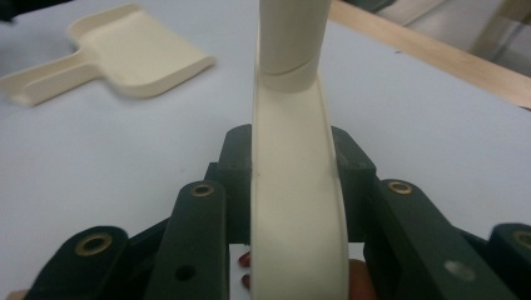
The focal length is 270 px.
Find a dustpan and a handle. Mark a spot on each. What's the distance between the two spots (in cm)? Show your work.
Dustpan: pixel (132, 53), depth ≈ 31.8 cm
Handle: pixel (39, 83), depth ≈ 25.4 cm
Difference in the image plane ≈ 7.6 cm
Depth difference = 31.8 − 25.4 = 6.4 cm
Straight-line distance = √(difference in the image plane² + depth difference²) = √(7.6² + 6.4²) = 9.9 cm
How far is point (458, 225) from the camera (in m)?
0.191
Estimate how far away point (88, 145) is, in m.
0.234
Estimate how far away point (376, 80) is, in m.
0.292
